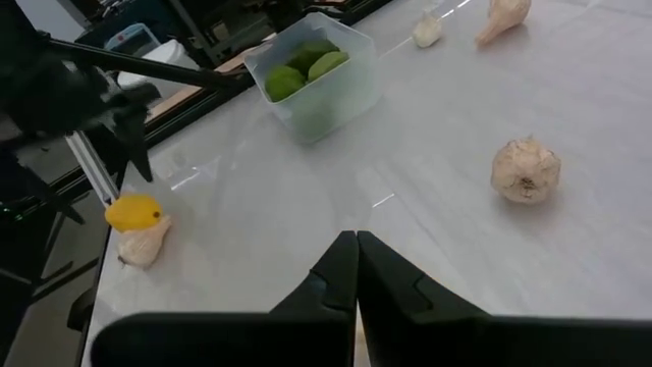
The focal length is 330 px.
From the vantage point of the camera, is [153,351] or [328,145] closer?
[153,351]

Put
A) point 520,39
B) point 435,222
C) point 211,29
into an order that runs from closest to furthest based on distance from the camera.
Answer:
point 435,222, point 520,39, point 211,29

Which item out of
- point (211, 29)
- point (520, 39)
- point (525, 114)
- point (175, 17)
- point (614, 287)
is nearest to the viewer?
point (614, 287)

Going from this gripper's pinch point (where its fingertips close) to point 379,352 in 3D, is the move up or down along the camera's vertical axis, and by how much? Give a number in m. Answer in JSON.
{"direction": "down", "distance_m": 0.020}

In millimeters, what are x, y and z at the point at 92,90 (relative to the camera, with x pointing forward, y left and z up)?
(290, 208, 84)

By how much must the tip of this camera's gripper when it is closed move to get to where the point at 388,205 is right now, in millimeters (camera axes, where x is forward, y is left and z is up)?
(166, -39, 2)

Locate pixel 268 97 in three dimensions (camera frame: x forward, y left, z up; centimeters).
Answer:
(37.7, 6.8, 10.0)

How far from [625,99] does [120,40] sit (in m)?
2.522

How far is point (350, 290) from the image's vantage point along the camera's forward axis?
6.7 centimetres

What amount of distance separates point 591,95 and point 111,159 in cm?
61.0

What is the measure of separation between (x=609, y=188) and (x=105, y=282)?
1.506 feet

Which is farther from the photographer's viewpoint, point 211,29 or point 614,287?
point 211,29

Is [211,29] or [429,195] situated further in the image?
[211,29]

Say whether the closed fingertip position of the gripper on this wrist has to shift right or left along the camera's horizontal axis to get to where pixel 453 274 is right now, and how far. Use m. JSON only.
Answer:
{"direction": "right", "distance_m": 0.072}

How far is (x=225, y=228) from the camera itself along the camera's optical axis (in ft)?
1.107

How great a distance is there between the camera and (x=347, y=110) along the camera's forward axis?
14.29 inches

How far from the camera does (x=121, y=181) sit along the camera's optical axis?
19.92 inches

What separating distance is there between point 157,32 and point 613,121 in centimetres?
252.3

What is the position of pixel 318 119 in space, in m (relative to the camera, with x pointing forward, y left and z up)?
(0.355, 0.011, 0.070)

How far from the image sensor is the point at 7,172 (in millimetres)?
267

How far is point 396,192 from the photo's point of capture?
0.281 m

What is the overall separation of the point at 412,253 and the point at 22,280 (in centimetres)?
263.1

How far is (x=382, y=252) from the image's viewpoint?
8.7 cm

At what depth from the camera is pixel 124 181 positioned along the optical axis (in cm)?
50.0

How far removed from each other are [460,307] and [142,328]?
0.051 metres

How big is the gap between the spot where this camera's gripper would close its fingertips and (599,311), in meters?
0.155

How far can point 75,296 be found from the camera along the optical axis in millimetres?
1792
